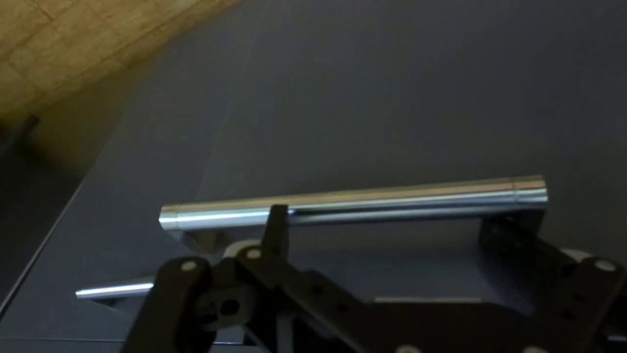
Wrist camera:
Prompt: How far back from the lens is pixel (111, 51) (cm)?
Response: Its depth is about 101.9cm.

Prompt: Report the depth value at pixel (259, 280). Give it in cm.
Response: Maybe 10.2cm.

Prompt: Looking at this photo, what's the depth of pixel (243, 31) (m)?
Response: I'd say 0.593m.

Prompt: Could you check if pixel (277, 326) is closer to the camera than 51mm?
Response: No.

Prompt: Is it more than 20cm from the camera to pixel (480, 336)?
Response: No.

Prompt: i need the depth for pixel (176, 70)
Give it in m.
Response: Approximately 0.650m.

